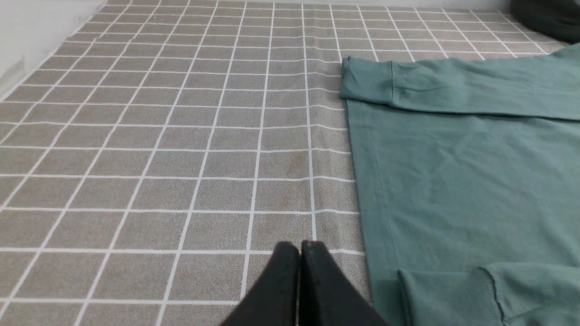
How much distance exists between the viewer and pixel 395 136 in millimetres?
397

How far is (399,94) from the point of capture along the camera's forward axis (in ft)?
1.481

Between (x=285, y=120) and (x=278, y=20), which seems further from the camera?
(x=278, y=20)

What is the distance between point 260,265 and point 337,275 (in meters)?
0.189

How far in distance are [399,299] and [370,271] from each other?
25 mm

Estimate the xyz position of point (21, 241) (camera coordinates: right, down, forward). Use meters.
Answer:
(-0.189, 0.051, 0.287)

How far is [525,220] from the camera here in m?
0.314

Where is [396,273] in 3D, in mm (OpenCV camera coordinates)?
(69, 70, 272)

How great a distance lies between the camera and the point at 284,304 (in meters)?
0.081

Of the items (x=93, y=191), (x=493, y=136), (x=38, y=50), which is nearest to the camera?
(x=93, y=191)

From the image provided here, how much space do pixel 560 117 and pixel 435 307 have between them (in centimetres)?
29.7

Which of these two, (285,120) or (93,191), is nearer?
(93,191)

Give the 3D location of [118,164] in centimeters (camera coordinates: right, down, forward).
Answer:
(-15.1, -0.3, 35.6)

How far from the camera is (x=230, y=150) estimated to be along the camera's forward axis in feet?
1.233

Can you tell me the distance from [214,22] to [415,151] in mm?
403

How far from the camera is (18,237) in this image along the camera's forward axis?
0.290 metres

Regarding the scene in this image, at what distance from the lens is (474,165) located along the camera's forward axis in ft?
1.197

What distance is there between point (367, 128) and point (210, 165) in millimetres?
158

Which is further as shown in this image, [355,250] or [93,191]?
[93,191]

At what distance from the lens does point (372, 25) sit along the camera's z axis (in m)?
0.639

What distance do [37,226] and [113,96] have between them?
0.631 feet

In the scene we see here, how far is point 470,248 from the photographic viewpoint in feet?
0.954

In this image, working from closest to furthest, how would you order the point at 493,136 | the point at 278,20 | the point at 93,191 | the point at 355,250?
the point at 355,250
the point at 93,191
the point at 493,136
the point at 278,20
